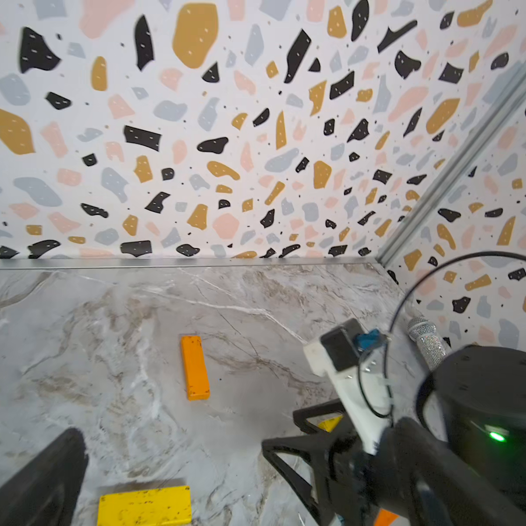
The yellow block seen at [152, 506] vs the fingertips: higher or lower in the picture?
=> The yellow block seen at [152, 506] is lower in the picture.
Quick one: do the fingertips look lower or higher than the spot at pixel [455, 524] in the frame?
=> The fingertips are higher in the frame.
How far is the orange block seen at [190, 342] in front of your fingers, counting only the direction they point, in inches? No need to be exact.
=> 11 in from the fingertips.
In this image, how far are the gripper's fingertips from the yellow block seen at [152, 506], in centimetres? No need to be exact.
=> Estimated at 27 cm.
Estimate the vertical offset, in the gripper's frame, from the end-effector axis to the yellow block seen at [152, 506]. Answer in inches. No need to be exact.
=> Go 9 in down.
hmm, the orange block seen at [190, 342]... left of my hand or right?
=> Left!
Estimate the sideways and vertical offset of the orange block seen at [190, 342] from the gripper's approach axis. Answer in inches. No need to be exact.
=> It's 2 in left and 8 in down in the gripper's frame.
